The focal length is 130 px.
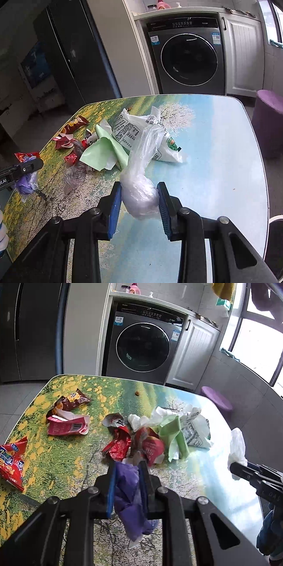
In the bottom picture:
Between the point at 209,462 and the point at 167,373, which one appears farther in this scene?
the point at 167,373

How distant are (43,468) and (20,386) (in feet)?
4.876

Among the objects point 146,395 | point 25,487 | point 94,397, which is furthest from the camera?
point 146,395

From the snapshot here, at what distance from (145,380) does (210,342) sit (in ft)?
2.734

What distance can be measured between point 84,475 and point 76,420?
92 millimetres

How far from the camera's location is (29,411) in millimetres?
225

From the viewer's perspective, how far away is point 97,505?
6.1 centimetres

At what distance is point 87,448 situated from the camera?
0.680 feet

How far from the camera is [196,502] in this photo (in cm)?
6.3

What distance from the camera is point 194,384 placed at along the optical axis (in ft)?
4.663

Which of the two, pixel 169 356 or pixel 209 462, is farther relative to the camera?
pixel 169 356

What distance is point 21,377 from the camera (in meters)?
0.946

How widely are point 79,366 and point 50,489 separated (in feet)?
3.743

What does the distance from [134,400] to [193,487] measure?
24.4cm

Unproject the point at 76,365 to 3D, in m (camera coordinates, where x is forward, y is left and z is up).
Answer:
(0.998, 0.561, 0.532)

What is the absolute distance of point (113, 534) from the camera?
0.404 ft

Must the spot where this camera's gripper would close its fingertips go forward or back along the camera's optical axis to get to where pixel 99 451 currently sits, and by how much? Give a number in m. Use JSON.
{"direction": "forward", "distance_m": 0.080}

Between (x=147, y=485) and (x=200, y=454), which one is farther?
(x=200, y=454)

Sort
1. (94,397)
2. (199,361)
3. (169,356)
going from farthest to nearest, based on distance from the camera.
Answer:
(199,361)
(169,356)
(94,397)

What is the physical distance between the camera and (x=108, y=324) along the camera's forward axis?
878 millimetres

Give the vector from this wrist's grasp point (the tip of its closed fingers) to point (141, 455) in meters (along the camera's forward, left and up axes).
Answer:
(0.074, -0.014, -0.008)

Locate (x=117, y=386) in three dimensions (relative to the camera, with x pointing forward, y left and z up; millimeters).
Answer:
(372, 67, 111)

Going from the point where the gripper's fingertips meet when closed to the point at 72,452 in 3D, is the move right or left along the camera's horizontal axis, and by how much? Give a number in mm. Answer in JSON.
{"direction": "left", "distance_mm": 99}

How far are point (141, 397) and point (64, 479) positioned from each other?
27.5 centimetres

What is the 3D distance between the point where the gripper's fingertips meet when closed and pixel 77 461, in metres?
0.104

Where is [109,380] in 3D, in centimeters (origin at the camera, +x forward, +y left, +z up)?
(38.6, 9.7, 13.6)

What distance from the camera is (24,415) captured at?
0.697ft
